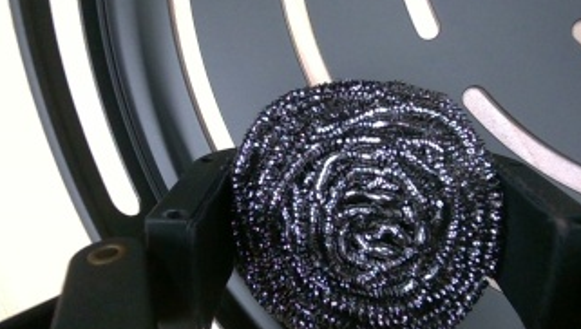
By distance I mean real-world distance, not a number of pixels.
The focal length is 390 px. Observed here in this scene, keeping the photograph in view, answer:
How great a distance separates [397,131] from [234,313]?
0.317ft

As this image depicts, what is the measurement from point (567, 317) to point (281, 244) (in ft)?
0.161

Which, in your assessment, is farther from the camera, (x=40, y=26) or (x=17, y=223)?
(x=17, y=223)

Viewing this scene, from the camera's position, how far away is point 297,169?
6.7 cm

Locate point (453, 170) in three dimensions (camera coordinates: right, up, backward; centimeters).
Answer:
(2.7, -0.1, -6.3)

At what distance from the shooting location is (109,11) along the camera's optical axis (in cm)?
14.4

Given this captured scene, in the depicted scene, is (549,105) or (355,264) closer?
(355,264)

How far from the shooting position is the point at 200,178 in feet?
0.271

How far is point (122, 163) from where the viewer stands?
14.8cm

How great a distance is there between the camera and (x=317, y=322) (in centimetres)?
6.9

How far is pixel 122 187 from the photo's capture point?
5.85 inches

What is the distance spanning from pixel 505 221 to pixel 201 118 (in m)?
0.104

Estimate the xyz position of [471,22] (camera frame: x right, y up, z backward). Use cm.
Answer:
(6.1, 4.8, -12.6)

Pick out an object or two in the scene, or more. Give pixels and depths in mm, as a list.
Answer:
- round steel-wool scourer [368, 217]: 64 mm
- dark quarter-round metal corner shelf [368, 29]: 132 mm

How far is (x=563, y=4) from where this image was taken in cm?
12.1

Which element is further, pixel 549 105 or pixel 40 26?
pixel 549 105

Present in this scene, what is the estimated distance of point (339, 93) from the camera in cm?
6.9
